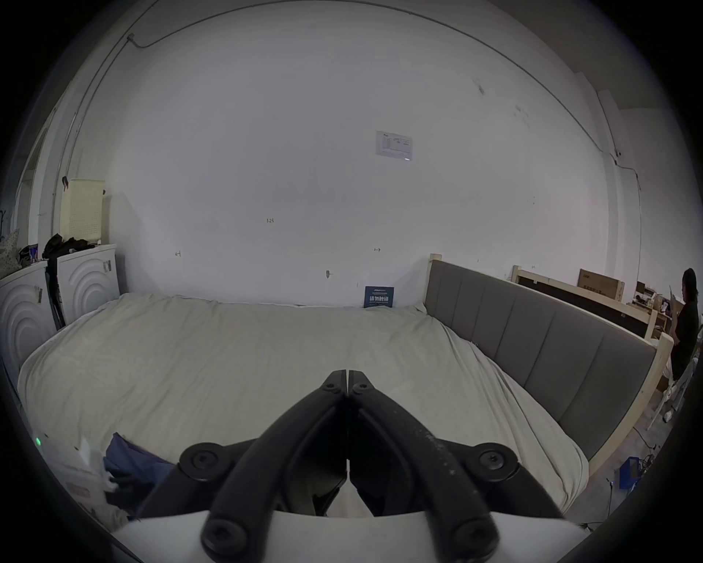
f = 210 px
Which one is deeper in the image, the point at <320, 346> or the point at <408, 250>?
the point at <408, 250>
What's the camera's distance to the point at <277, 251>, in centimetres?
110.5 centimeters
How far off is the point at <492, 153> from whoever took this picture, in centimetres?
110.6 centimeters
I'd like the distance from the camera to the point at <312, 165>. In centimetres, please.
102.2 centimeters
How far does the point at <408, 250> sit from the point at <277, 252>, in centimetres?
75.9 centimeters
